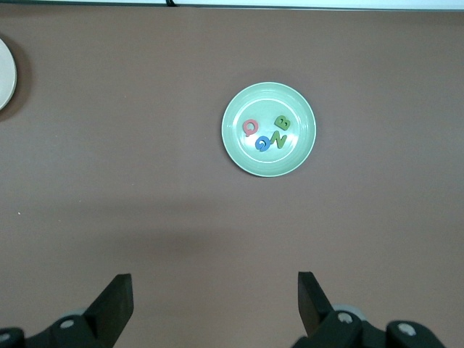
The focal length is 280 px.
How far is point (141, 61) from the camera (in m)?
0.60
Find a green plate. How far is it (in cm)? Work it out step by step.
Position in the image: (268, 121)
Edge pixels: (268, 82), (268, 176)
Span in the image = 176 - 82 = 94 px
Physical span ~ 19.8 cm
Depth = focal length * physical span / span in the image = 280 * 19.8 / 94 = 59.0 cm
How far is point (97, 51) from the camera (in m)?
0.60
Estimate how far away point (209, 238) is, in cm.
61.0
